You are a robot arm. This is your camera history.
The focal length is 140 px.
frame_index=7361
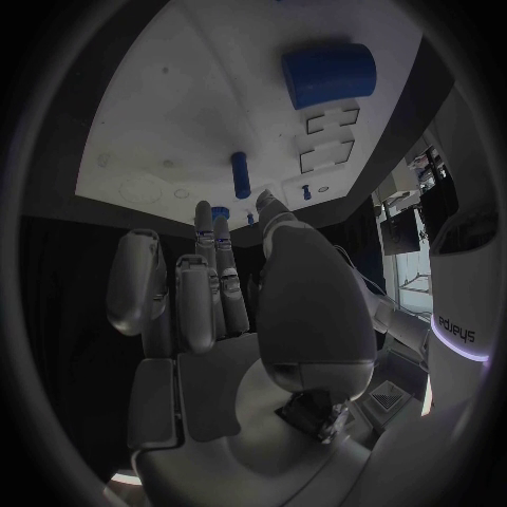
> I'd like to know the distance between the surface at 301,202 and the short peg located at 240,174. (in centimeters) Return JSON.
{"value_cm": 22.8}
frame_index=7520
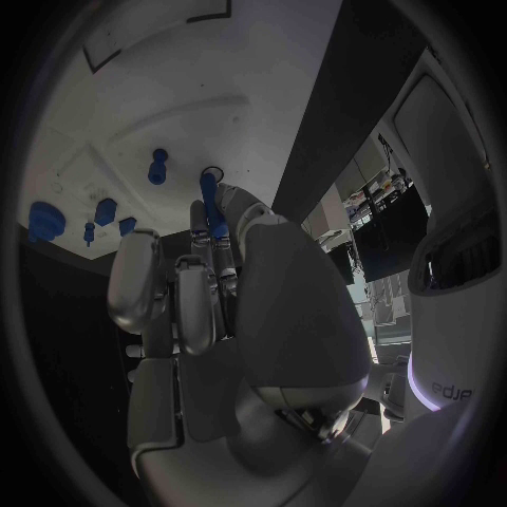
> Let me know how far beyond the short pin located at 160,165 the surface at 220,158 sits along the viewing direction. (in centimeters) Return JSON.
{"value_cm": 3.2}
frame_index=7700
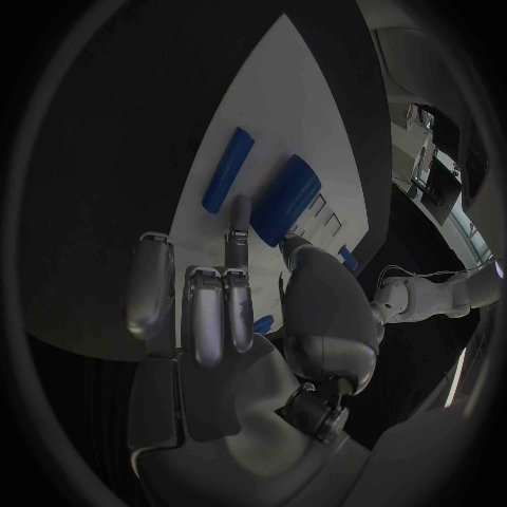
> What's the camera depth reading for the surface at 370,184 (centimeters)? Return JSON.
{"value_cm": 18.9}
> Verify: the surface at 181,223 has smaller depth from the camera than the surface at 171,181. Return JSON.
{"value": false}
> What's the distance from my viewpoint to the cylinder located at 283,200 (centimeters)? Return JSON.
{"value_cm": 10.5}
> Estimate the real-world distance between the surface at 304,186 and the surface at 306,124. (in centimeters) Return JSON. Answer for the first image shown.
{"value_cm": 13.2}
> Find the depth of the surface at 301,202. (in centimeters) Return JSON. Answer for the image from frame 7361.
{"value_cm": 31.4}
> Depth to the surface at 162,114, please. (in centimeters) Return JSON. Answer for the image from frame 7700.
{"value_cm": 6.2}
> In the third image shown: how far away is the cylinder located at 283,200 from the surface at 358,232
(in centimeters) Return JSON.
{"value_cm": 28.0}
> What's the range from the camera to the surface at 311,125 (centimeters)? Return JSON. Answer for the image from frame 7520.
{"value_cm": 10.8}
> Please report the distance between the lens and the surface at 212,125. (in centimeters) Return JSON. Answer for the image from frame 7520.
{"value_cm": 8.7}
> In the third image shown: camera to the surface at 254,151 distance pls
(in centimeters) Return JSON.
{"value_cm": 9.9}
